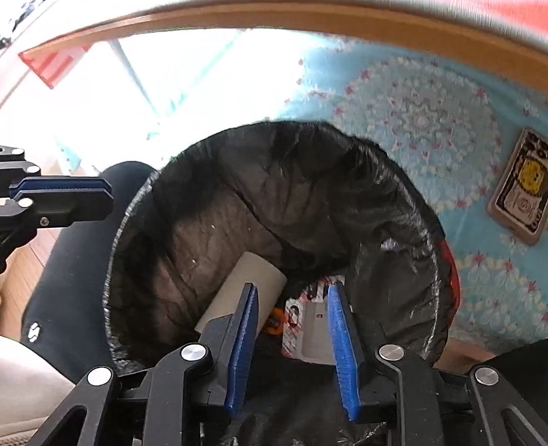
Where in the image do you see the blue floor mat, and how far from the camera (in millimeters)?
[427,115], 350 millimeters

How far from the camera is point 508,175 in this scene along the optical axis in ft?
0.97

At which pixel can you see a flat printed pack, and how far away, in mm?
(307, 328), 298 mm

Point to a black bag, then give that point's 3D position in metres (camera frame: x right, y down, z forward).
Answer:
(207, 243), at (-0.062, 0.020, 0.289)

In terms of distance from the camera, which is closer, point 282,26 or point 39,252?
point 282,26

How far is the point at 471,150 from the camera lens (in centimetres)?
32.0

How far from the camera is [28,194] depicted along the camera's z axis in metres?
0.12

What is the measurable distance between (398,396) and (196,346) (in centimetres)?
5.4

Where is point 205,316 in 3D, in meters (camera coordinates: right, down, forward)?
(-0.067, 0.090, 0.289)

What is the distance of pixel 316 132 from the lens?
19.7cm

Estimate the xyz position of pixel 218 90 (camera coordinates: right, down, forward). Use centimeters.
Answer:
(-9.7, -22.2, 49.4)

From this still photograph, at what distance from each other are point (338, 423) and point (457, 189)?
0.906ft

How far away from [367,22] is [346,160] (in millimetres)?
112

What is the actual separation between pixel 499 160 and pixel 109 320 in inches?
17.25

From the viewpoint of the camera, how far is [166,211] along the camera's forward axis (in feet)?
0.80

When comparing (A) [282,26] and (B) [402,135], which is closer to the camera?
(A) [282,26]

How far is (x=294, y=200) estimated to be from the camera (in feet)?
0.86

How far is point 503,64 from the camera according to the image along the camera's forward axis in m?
0.07

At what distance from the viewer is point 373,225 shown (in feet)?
0.68

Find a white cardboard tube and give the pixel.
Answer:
(237, 279)

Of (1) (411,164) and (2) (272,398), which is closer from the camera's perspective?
(2) (272,398)
